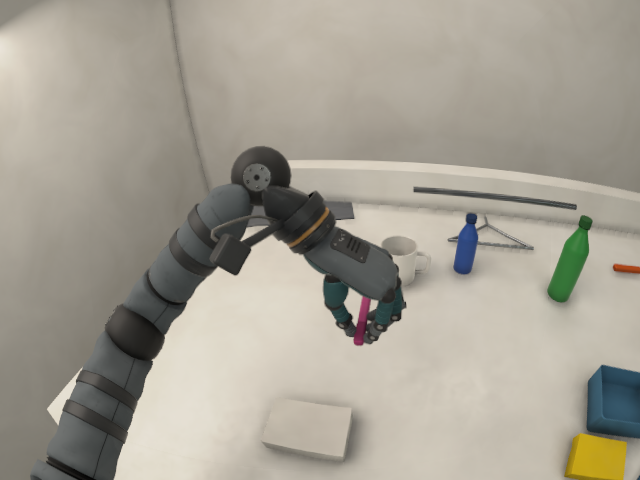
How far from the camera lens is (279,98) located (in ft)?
4.64

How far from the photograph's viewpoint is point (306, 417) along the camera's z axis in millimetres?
409

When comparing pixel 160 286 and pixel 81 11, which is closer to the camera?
pixel 160 286

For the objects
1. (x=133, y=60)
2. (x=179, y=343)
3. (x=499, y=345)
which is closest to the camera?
(x=499, y=345)

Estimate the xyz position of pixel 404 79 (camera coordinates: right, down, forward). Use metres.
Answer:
(0.382, -0.725, 1.157)

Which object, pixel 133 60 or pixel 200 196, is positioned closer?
pixel 133 60

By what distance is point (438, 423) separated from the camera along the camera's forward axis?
0.39 m

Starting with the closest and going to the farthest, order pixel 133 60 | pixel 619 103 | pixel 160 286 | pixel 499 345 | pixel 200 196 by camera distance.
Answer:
pixel 160 286
pixel 499 345
pixel 619 103
pixel 133 60
pixel 200 196

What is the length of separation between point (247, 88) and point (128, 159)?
0.75m

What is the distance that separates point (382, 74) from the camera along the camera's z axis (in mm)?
1179

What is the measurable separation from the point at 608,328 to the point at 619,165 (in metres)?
1.10

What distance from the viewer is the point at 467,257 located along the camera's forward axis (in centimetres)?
66.3

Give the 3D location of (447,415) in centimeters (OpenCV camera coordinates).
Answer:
(21.5, 29.6, 40.2)

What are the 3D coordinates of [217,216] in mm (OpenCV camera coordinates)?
(-100, -23, 274)

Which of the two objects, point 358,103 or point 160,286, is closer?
point 160,286

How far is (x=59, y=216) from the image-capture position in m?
0.96

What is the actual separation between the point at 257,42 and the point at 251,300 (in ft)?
4.30

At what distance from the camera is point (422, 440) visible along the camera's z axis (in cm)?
37.4

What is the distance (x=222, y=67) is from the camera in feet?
4.61

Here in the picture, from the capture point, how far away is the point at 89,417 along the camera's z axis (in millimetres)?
185

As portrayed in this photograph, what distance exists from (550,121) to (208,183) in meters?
2.05

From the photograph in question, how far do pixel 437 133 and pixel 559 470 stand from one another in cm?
132.4

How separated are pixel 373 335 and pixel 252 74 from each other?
1.51 m
